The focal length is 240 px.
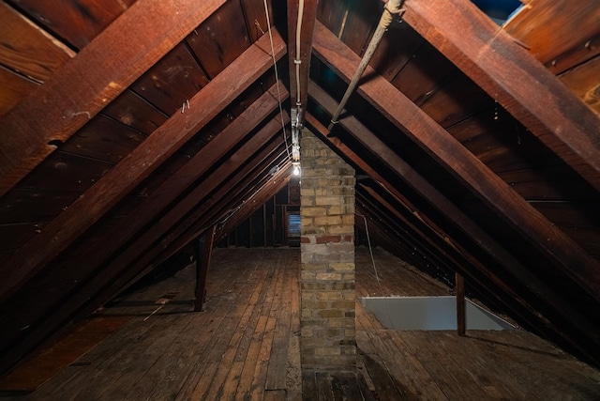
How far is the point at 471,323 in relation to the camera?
504 cm

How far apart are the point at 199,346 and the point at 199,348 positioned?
0.20 ft

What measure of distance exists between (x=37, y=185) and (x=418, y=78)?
165 centimetres

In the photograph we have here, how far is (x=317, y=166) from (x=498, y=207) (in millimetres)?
1492

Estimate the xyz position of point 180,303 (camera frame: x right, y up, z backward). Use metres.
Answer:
(-2.14, -1.85, -4.33)

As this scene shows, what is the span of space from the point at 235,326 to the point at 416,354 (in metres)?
2.37

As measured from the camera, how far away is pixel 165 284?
211 inches

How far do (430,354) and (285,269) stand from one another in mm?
3990

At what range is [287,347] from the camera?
2.94 metres

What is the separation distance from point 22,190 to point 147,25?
821 millimetres

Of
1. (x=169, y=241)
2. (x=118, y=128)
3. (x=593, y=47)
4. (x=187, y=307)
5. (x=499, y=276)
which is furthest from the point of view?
(x=187, y=307)

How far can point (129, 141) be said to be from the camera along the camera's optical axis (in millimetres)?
1133

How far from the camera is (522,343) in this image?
298 centimetres

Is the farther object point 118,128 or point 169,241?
point 169,241

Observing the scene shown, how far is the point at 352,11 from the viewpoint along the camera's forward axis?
901mm

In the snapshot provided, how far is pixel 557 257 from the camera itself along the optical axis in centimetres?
124

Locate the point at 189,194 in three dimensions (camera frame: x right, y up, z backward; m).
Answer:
(-0.99, 0.05, -2.17)

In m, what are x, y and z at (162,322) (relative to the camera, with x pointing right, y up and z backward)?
(-2.06, -1.83, -3.63)

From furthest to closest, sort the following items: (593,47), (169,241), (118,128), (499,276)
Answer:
(169,241)
(499,276)
(118,128)
(593,47)

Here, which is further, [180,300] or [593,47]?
[180,300]

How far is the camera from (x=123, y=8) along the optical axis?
675 mm

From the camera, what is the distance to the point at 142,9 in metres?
0.68

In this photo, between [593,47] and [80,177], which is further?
[80,177]
